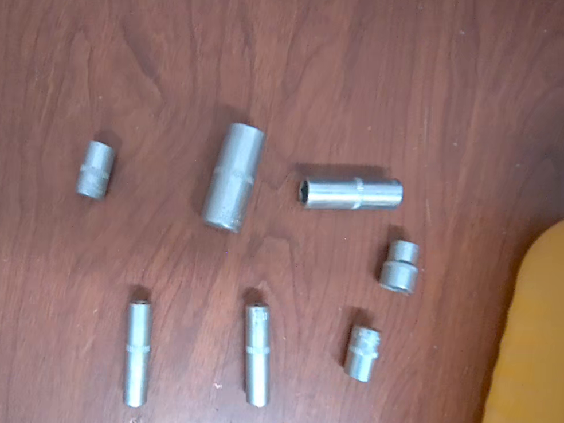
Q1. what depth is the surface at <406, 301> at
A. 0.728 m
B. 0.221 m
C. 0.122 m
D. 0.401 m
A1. B. 0.221 m

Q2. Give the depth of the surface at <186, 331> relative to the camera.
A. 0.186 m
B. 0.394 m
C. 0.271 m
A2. A. 0.186 m

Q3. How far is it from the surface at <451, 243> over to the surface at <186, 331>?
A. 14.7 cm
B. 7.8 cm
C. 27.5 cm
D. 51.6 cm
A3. A. 14.7 cm

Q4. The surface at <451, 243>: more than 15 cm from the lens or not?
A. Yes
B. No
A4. A. Yes

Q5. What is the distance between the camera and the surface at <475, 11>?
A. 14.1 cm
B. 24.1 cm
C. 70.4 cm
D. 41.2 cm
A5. B. 24.1 cm

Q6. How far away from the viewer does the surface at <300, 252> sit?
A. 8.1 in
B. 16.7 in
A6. A. 8.1 in

